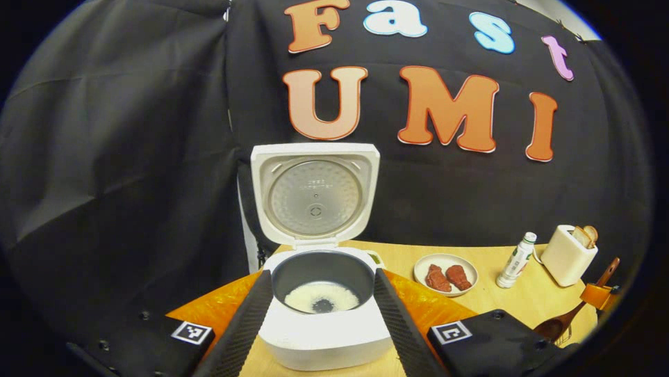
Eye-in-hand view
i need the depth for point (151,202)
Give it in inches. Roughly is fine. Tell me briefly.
21 in or so.
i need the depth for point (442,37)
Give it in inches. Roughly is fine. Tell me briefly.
21 in or so.
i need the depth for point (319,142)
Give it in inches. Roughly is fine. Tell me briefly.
32 in or so.
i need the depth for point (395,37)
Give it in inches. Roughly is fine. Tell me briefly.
24 in or so.
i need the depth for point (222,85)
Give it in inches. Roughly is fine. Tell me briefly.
32 in or so.
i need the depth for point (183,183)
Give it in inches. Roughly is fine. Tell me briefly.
27 in or so.
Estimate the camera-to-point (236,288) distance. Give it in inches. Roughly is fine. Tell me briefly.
The camera is 4 in from point (236,288).
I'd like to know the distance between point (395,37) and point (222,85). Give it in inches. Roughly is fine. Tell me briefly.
Just about 30 in.
